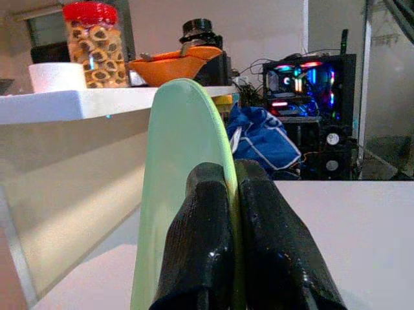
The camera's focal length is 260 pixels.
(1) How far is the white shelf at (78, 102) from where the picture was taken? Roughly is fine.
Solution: 327 millimetres
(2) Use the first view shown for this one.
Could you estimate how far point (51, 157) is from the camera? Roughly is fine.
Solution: 491 millimetres
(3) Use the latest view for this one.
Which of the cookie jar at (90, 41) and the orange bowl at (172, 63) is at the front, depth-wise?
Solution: the cookie jar
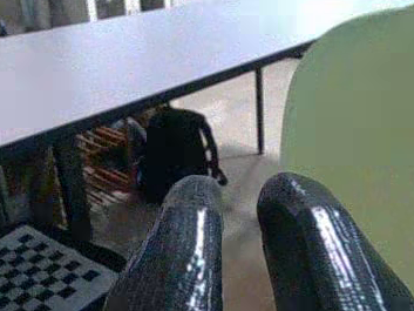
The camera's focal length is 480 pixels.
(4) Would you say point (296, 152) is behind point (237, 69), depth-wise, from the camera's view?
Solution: nope
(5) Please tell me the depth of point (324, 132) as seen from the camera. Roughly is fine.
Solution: 308 millimetres
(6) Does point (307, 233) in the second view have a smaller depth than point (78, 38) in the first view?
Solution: yep
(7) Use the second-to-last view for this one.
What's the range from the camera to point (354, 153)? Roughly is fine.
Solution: 1094 millimetres
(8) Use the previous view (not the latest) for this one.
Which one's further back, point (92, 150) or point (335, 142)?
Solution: point (335, 142)
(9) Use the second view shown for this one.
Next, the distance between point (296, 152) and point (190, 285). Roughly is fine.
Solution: 255 millimetres
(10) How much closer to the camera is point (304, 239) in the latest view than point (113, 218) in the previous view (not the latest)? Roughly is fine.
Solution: 594 millimetres
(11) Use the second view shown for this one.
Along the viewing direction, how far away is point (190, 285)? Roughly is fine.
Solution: 66 millimetres
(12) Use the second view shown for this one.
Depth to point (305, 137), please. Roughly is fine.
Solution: 312 millimetres
